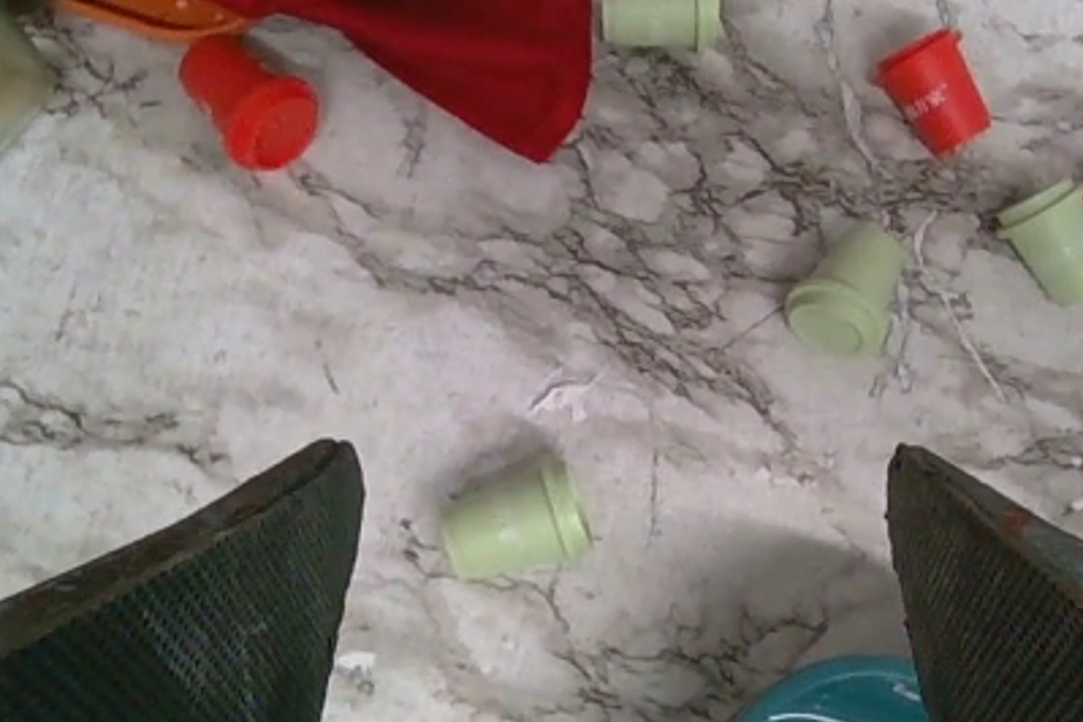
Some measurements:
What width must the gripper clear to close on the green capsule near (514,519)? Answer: 0.04 m.
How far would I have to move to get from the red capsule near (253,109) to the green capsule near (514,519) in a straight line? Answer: 0.16 m.
